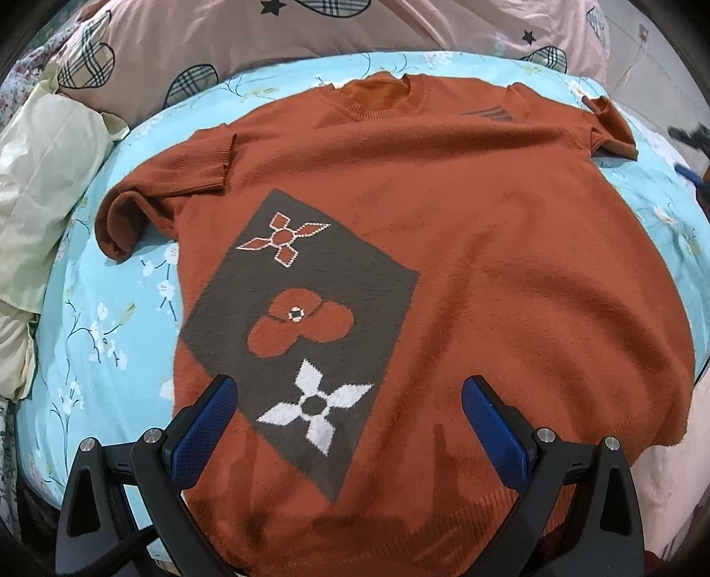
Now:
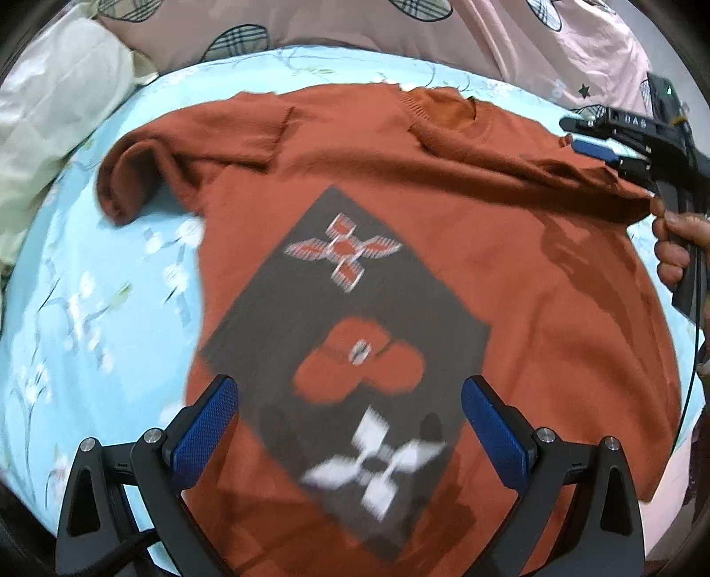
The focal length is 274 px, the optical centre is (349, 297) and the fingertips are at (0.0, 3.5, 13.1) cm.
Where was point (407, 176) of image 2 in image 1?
[338, 164]
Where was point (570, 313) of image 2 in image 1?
[514, 246]
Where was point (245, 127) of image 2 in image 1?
[200, 162]
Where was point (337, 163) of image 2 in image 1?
[276, 170]
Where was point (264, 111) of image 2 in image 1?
[214, 144]
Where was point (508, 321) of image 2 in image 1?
[438, 265]
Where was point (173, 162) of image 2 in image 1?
[150, 204]
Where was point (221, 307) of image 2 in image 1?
[192, 302]
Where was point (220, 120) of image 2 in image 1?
[180, 162]
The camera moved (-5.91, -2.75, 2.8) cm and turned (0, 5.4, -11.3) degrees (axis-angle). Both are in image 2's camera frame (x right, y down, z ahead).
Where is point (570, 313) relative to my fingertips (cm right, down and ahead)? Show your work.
In image 1: (514, 246)
Lens distortion: too large to triangulate
Estimated depth ≈ 16.7 cm
Right of the camera ≈ 17.9 cm
Down from the camera ≈ 1.3 cm
From the fingertips = (right, down, depth) - fingertips = (17.9, 1.3, 16.7) - (0.0, 3.5, 13.1) = (17.9, -2.2, 3.6) cm
Between the fingers? no
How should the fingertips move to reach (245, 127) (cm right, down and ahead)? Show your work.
In image 1: (200, 162)
Lens distortion: too large to triangulate
Estimated depth ≈ 19.8 cm
Right of the camera ≈ -9.3 cm
Down from the camera ≈ -15.3 cm
From the fingertips = (right, down, depth) - fingertips = (-9.3, -15.3, 19.8) - (0.0, 3.5, 13.1) = (-9.3, -18.8, 6.7) cm
Between the fingers? no
